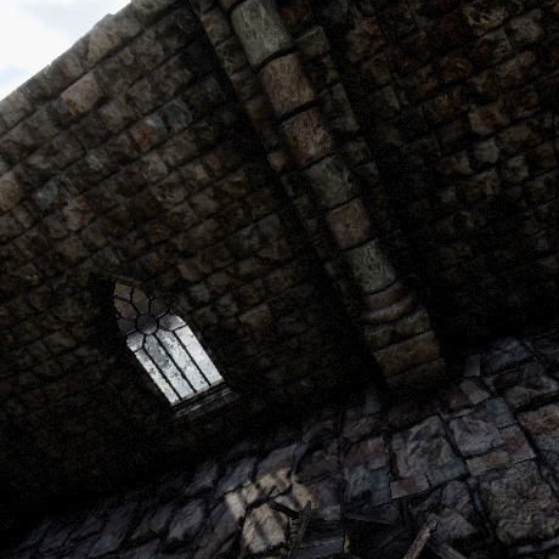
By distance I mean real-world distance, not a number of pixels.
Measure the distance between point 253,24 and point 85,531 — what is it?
9.15 metres

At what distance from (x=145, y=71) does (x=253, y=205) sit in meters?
2.33

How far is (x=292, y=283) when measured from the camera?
6534 mm

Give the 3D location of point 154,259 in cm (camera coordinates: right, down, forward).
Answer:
(-202, -33, 663)

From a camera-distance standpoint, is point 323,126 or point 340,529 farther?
point 323,126

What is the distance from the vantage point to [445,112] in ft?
17.5

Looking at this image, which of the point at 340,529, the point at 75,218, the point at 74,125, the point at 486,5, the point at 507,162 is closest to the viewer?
the point at 340,529

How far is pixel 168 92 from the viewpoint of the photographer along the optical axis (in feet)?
18.7

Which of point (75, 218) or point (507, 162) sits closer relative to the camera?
point (507, 162)

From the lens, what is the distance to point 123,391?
7.67m

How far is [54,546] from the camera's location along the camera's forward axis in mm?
7862

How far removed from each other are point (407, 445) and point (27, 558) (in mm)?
7822

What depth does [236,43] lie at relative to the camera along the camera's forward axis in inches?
199

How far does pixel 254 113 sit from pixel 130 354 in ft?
16.7

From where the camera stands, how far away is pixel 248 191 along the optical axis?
6.08 m

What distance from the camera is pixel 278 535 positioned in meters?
5.29

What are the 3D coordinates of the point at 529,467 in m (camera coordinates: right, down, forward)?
(2.86, 2.15, 4.18)

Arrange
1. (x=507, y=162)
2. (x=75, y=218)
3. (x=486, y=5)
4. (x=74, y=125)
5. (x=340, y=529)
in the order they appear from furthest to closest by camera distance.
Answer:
(x=75, y=218)
(x=74, y=125)
(x=507, y=162)
(x=486, y=5)
(x=340, y=529)

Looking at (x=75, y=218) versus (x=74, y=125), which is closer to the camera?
(x=74, y=125)

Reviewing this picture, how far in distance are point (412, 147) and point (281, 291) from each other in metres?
3.03

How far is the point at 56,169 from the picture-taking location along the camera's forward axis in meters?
6.27

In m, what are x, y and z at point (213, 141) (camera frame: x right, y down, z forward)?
(-0.95, -2.03, 5.88)

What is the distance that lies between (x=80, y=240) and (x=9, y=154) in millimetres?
1541
